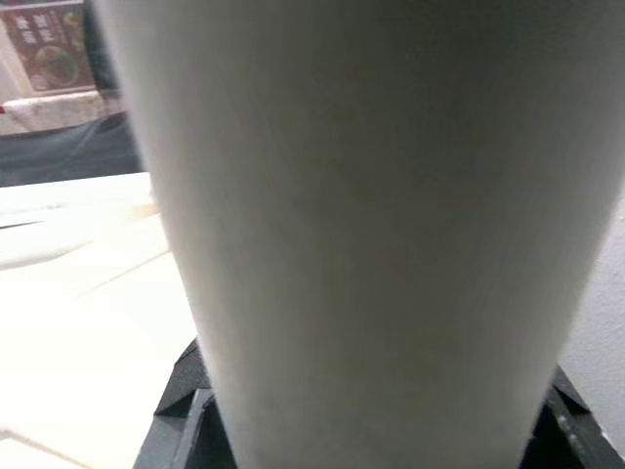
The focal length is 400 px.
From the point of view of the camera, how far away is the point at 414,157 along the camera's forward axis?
0.133 ft

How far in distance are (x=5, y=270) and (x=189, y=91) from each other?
1.066 ft

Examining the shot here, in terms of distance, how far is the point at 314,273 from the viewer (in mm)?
43

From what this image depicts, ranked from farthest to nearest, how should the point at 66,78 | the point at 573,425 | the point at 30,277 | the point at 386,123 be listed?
the point at 66,78 → the point at 30,277 → the point at 573,425 → the point at 386,123

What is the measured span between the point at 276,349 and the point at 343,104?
3.0 cm

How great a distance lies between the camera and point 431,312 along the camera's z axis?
46 mm

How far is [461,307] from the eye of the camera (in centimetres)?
4.7

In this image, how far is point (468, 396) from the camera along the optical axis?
0.178 feet

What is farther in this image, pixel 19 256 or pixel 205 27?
pixel 19 256

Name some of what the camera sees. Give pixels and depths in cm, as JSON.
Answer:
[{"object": "leg", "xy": [371, 195], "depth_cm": 4.1}]

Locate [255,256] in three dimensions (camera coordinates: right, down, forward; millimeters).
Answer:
(-7, 3, 44)

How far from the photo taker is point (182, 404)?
66 millimetres

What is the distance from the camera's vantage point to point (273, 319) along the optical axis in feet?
0.152

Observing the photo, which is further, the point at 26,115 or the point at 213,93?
the point at 26,115

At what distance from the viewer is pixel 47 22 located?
89.3 cm

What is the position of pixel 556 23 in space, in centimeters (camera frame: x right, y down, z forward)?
(2.3, -2.0, 3.7)

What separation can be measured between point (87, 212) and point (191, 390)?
0.306m

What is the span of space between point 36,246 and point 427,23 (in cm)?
35.7
